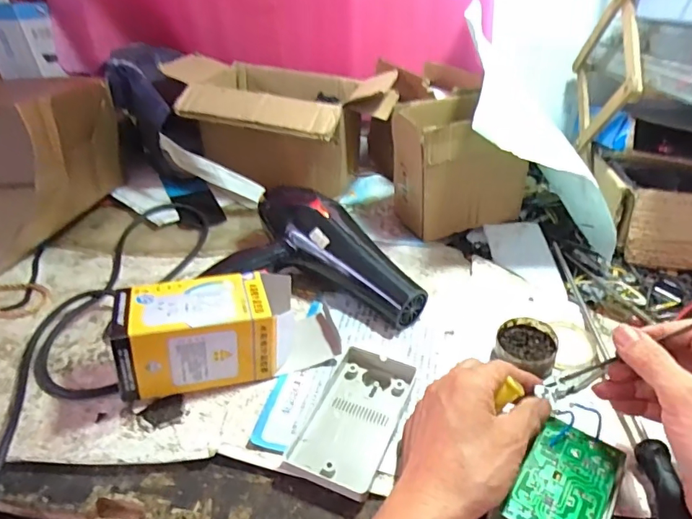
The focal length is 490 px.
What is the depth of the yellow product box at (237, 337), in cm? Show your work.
Edges: (111, 349), (328, 310)
Actual size ~ 19.2 cm
Size in pixels = sqrt((328 - 111)**2 + (349 - 310)**2) = 220 px
Depth = focal length * actual size / size in pixels = 490 * 19.2 / 220 = 42.8 cm
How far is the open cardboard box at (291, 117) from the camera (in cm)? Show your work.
Edges: (159, 65), (393, 85)
Actual size ~ 34.2 cm
Size in pixels = sqrt((393 - 159)**2 + (85 - 65)**2) = 235 px
Depth = focal length * actual size / size in pixels = 490 * 34.2 / 235 = 71.3 cm
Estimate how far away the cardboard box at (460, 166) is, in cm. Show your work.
Edges: (460, 93), (460, 231)
Actual size ~ 17.5 cm
Size in pixels = 231 - 93 = 138 px
Depth = focal length * actual size / size in pixels = 490 * 17.5 / 138 = 62.1 cm
